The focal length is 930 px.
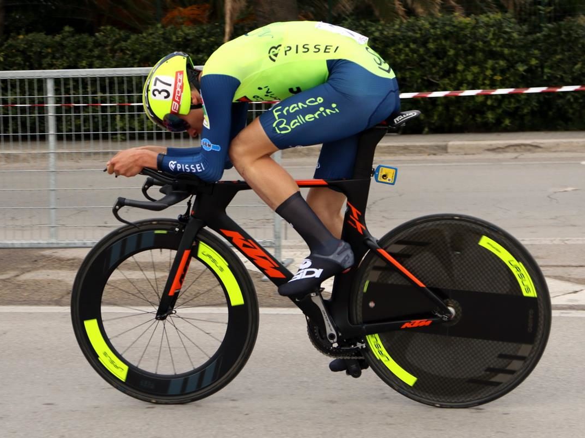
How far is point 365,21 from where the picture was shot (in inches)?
606

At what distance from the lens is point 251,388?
427 centimetres

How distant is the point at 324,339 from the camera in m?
3.88

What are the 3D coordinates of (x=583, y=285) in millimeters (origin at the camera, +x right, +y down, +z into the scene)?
(1875, 429, 5986)

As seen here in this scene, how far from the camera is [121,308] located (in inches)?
182

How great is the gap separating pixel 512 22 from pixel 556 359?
11.0 metres

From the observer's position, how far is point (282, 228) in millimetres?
6677

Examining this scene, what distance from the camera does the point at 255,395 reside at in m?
4.19

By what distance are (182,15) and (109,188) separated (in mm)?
10175

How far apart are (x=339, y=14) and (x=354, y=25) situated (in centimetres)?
154

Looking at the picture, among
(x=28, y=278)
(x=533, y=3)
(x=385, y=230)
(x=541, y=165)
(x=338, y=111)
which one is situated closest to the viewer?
(x=338, y=111)

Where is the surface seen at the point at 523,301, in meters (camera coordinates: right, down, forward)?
(0.93, 0.33, 3.74)

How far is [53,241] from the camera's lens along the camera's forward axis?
7.28 meters

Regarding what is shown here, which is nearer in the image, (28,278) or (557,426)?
(557,426)

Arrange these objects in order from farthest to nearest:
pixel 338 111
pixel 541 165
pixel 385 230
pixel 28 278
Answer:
pixel 541 165 > pixel 385 230 > pixel 28 278 > pixel 338 111

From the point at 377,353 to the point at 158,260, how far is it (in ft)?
3.40

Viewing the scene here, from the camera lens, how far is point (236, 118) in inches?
152

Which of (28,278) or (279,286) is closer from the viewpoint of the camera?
(279,286)

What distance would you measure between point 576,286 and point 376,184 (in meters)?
4.93

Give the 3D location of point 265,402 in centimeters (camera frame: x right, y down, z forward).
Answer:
(-12, 81, 410)

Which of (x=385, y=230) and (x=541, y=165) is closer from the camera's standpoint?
(x=385, y=230)

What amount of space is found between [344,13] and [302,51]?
13.2m

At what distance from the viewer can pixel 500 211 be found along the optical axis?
8.93 m
